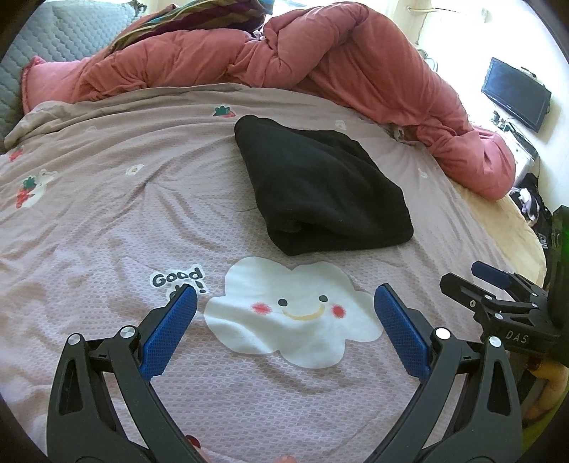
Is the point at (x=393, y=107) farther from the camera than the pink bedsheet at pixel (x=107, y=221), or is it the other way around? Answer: point at (x=393, y=107)
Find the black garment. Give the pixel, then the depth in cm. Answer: (x=322, y=189), 20.4cm
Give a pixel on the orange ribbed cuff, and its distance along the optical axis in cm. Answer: No orange ribbed cuff in this image.
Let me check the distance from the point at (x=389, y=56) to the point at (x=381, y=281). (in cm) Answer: 53.3
